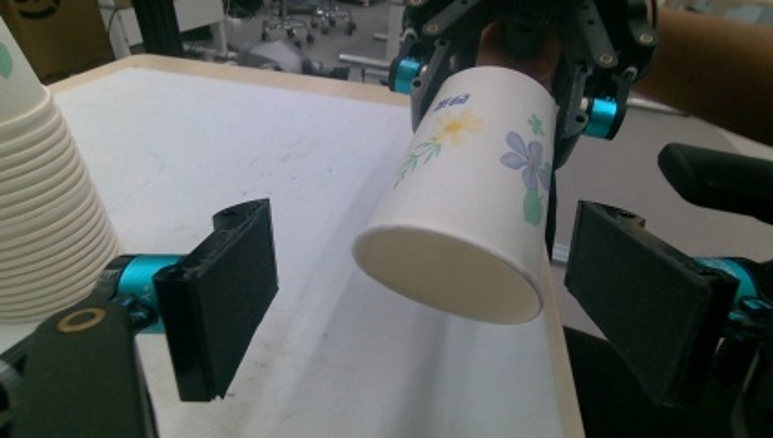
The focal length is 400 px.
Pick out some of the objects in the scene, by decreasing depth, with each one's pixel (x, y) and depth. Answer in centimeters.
- office chair: [281, 20]; 322.0 cm
- cardboard box: [61, 39]; 196.3 cm
- office chair: [688, 347]; 7.9 cm

